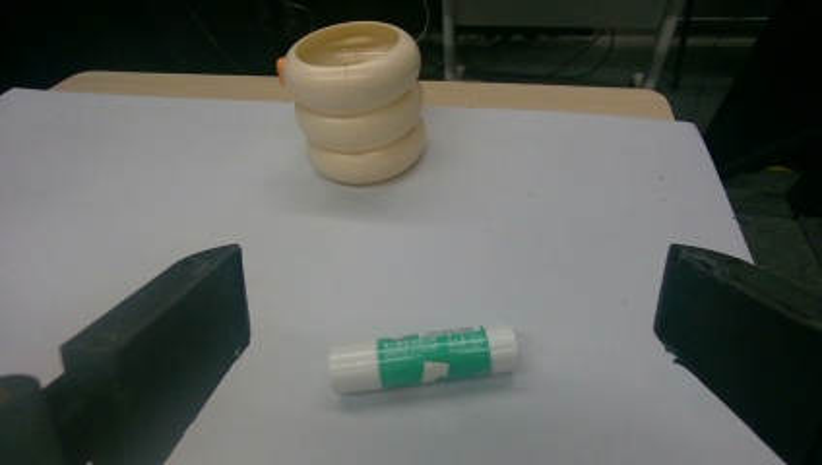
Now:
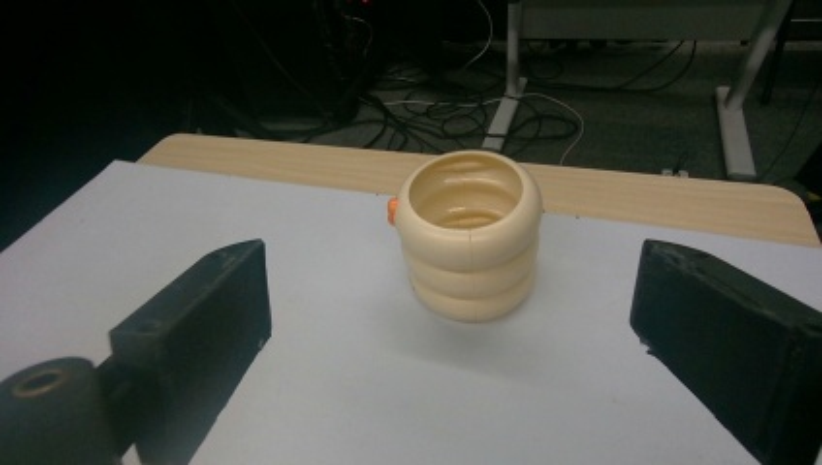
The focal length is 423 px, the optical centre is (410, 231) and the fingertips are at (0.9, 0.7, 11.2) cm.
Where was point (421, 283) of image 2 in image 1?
[313, 146]
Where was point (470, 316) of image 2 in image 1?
[361, 177]
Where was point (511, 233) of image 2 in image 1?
[387, 69]
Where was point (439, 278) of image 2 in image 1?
[323, 128]
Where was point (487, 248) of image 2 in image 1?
[363, 81]
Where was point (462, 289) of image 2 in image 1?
[346, 139]
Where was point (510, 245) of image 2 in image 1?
[388, 82]
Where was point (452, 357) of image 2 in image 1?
[344, 213]
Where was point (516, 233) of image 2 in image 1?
[393, 70]
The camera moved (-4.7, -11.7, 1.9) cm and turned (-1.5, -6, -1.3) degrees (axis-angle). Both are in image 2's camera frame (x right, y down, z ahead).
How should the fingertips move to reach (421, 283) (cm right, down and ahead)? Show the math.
In image 1: (313, 146)
Lens distortion: small
Corrected for the turn = (313, 146) rotated by (1.5, 6, 1.3) degrees = (360, 134)
Parallax in y = 134 - 283 = -149 px
Pixels from centre = 134 - 231 = -97 px
Depth = (focal length · move down - pixels from centre · move ahead) / parallax = (423 · (-11.7) - (-97) · 1.9) / (-149) = (-4949.1 - (-184.3)) / (-149) = -4764.8 / (-149) = 32.0 cm
Right of the camera = (x - centre x) · depth / focal length = (421 - 410) · 32.0 / 423 = 0.8 cm
Down from the camera = (y - centre y) · depth / focal length = (283 - 231) · 32.0 / 423 = 3.9 cm
From the fingertips = (right, down, depth) - fingertips = (0.8, 3.9, 32.0) - (0.9, 0.7, 11.2) = (-0.1, 3.2, 20.8) cm
Between the fingers? no
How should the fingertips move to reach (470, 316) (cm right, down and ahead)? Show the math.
In image 1: (361, 177)
Lens distortion: small
Corrected for the turn = (361, 177) rotated by (1.5, 6, 1.3) degrees = (407, 165)
Parallax in y = 165 - 316 = -151 px
Pixels from centre = 165 - 231 = -66 px
Depth = (focal length · move down - pixels from centre · move ahead) / parallax = (423 · (-11.7) - (-66) · 1.9) / (-151) = (-4949.1 - (-125.4)) / (-151) = -4823.7 / (-151) = 31.9 cm
Right of the camera = (x - centre x) · depth / focal length = (470 - 410) · 31.9 / 423 = 4.5 cm
Down from the camera = (y - centre y) · depth / focal length = (316 - 231) · 31.9 / 423 = 6.4 cm
From the fingertips = (right, down, depth) - fingertips = (4.5, 6.4, 31.9) - (0.9, 0.7, 11.2) = (3.6, 5.7, 20.7) cm
Between the fingers? no
